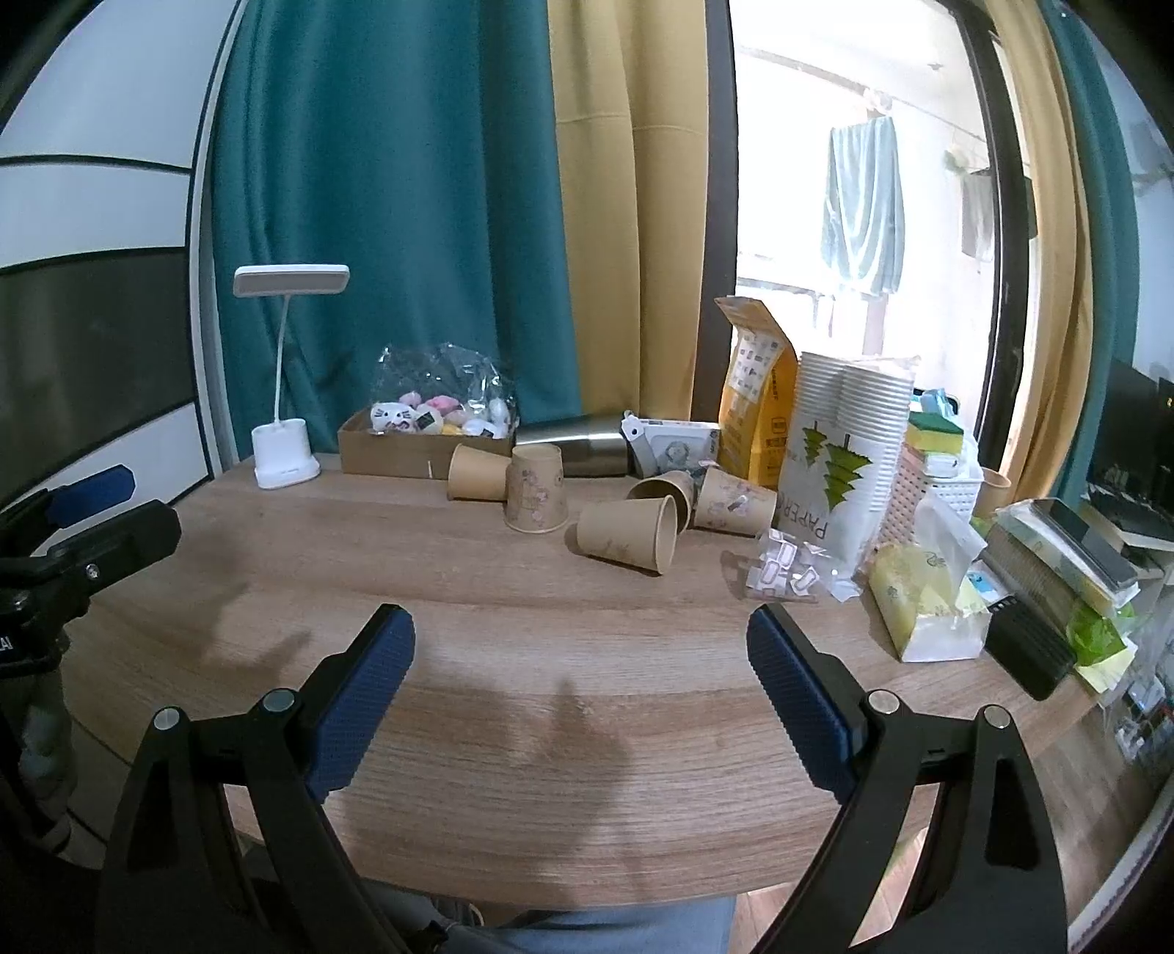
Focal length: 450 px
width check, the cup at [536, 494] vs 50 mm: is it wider Yep
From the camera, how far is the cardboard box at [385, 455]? Roughly 596 mm
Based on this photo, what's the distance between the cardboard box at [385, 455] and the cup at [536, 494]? Roughly 258 mm
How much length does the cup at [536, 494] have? Roughly 98 mm
